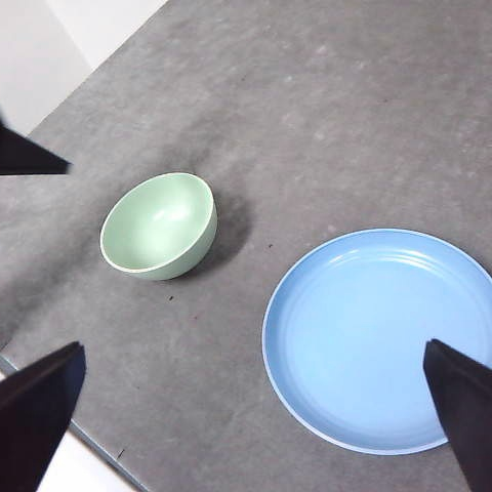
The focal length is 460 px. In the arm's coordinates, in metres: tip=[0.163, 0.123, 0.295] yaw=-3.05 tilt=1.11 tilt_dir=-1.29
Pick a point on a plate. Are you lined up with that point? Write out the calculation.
Plate: at (354, 313)
Where the gripper would land if lowered straight down: below the picture
Gap right in the picture ≈ -0.003 m
Gap up in the picture ≈ 0.166 m
Picture right, in the arm's axes = (cos(yaw), sin(yaw)) = (cos(-3.05), sin(-3.05)) = (-0.996, -0.091)
Picture up, in the arm's axes = (-sin(yaw), cos(yaw)) = (0.091, -0.996)
Move = gap right × picture right + gap up × picture up = -0.003 × (-0.996, -0.091) + 0.166 × (0.091, -0.996) = (0.018, -0.165) m
New position = tip + move = (0.163, 0.123) + (0.018, -0.165) = (0.181, -0.042) m
Length of the move = √(0.018² + (-0.165)²) = 0.166 m
Lined up (within 0.02 m)? 0.166 ≥ 0.02, so no
